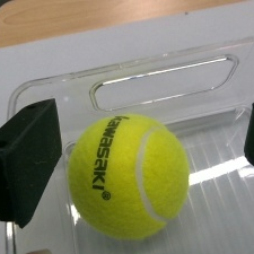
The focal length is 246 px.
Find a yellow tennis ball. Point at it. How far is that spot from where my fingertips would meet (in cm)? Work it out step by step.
Where the fingertips would meet: at (148, 124), depth ≈ 10.8 cm
Yellow tennis ball: at (128, 174), depth ≈ 11.2 cm
Ahead = object depth - fingertip depth = 11.2 - 10.8 = 0.4 cm
Right of the fingertips ≈ -0.9 cm
Down from the fingertips ≈ 2.2 cm
Distance = √(ahead² + right² + down²) = √(0.4² + (-0.9)² + 2.2²) = 2.4 cm
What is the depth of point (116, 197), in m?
0.11
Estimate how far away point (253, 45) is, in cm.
13.2
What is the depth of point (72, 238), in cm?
15.4
